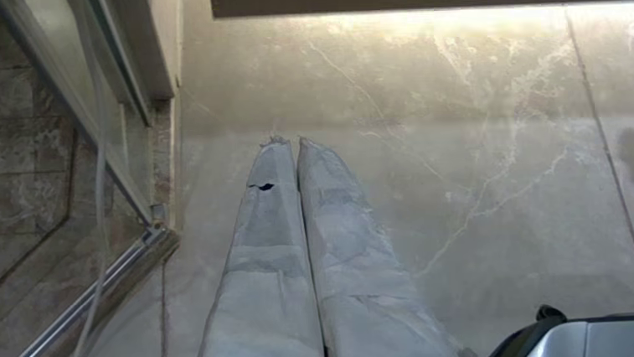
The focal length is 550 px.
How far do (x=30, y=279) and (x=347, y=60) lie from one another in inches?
20.38

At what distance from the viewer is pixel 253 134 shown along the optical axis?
2.417ft

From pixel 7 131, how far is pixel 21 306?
23.9 centimetres

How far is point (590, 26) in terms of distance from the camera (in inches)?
33.58

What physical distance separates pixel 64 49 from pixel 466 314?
53.9 centimetres

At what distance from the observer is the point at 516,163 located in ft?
2.48

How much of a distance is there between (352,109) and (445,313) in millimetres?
297

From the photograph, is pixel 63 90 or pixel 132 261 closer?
pixel 63 90

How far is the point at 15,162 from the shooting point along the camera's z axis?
0.65m

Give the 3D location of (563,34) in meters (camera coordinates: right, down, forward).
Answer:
(0.357, -0.211, 0.844)

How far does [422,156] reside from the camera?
0.75 meters

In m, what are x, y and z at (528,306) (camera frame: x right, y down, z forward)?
(0.252, 0.155, 0.684)

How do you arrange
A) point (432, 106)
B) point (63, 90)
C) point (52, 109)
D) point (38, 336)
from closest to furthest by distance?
point (63, 90), point (38, 336), point (52, 109), point (432, 106)

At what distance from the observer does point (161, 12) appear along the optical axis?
0.60 meters

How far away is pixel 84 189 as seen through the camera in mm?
655

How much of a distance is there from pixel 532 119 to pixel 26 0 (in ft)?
2.23

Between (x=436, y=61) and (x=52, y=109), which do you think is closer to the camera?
(x=52, y=109)

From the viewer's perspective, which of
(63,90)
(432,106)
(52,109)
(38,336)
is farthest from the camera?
(432,106)

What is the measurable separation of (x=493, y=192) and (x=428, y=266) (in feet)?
0.46

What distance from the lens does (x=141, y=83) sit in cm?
61.6

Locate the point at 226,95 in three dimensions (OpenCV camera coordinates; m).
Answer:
(-0.130, -0.116, 0.756)

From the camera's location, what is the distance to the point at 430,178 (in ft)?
2.42

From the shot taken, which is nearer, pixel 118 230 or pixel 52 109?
pixel 118 230
